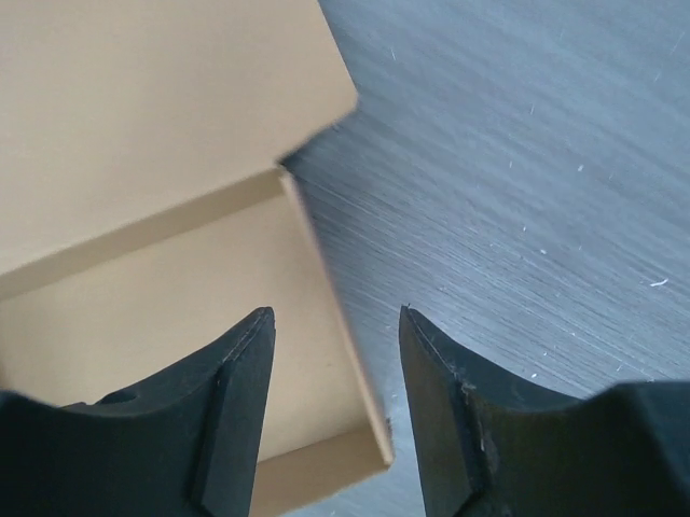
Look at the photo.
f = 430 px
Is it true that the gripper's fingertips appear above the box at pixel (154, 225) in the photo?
No.
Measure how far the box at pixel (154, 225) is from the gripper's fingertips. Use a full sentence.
The straight-line distance between the gripper tips and the box at pixel (154, 225) is 6.8 inches.
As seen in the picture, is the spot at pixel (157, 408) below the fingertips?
Yes.
